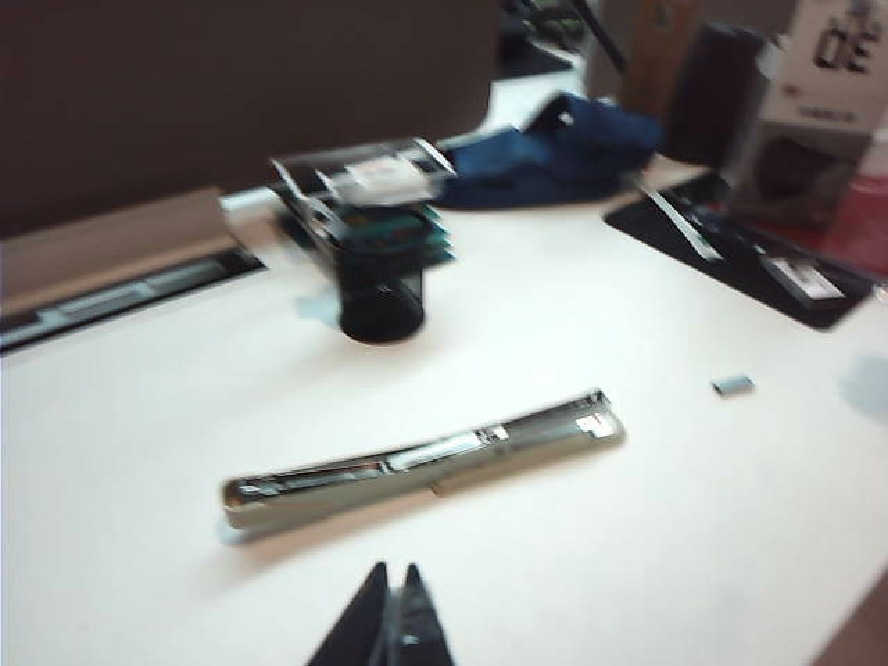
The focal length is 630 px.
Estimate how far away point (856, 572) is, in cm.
40.7
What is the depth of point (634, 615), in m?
0.38
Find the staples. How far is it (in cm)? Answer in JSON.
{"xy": [731, 385], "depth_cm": 54.1}
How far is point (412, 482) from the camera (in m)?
0.43
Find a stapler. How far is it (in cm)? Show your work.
Position in the image: (418, 462)
Edges: (225, 514), (610, 412)
Apparent size = √((610 − 225)² + (514 − 412)²) = 398 px
Physical size ≈ 27.6 cm
Distance from the camera = focal length × physical size / apparent size = 630 × 27.6 / 398 = 43.7 cm
